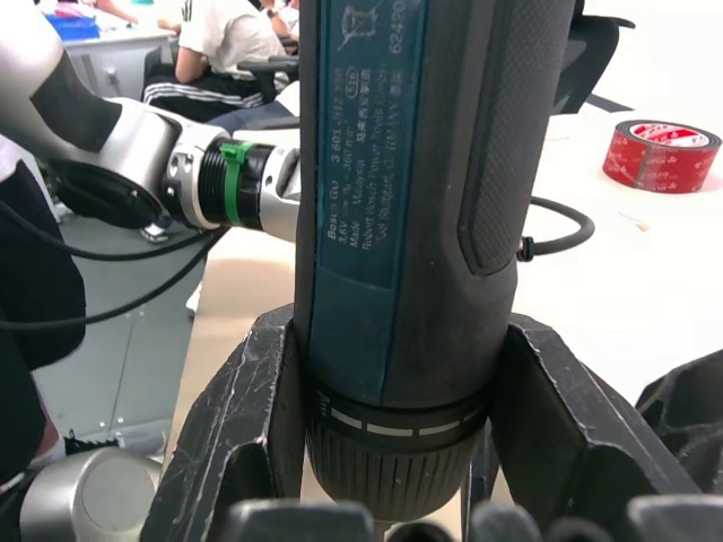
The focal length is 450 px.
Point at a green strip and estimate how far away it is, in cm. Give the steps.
Pixel: (232, 151)
Opposite edges: (237, 142), (237, 225)
Size in the image = 225 - 142 = 83 px
Actual size ~ 4.9 cm
Depth = focal length * actual size / size in the image = 450 * 4.9 / 83 = 26.6 cm
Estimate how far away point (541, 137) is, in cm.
6.1
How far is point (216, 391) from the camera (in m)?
0.065
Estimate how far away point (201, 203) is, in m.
0.267
